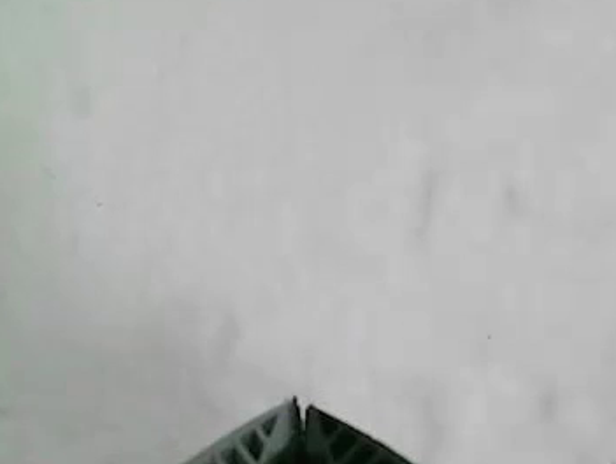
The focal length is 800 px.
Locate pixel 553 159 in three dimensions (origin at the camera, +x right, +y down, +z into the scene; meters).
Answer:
(0.050, -0.015, 0.161)

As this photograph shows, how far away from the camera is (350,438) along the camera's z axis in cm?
11.5

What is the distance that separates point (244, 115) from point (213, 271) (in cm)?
3.4

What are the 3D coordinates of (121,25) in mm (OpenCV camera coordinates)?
(-40, -45, 178)

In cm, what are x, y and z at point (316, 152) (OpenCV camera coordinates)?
(0.2, -1.7, 16.7)

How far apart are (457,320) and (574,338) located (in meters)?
0.02

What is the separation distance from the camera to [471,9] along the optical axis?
169 millimetres

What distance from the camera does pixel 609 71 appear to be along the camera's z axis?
0.16 metres

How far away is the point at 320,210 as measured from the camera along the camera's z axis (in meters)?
0.16

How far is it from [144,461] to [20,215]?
58 millimetres

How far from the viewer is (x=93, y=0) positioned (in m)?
0.18

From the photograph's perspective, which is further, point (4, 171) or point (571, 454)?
point (4, 171)

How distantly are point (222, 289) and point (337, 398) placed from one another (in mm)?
32

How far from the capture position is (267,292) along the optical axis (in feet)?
0.53

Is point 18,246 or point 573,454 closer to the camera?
point 573,454

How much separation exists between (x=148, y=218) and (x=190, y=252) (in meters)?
0.01

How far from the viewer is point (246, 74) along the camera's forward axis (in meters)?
0.17

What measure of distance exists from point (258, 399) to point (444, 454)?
3.8cm

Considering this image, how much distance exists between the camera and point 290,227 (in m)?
0.16

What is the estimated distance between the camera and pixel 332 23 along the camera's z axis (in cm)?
17.2
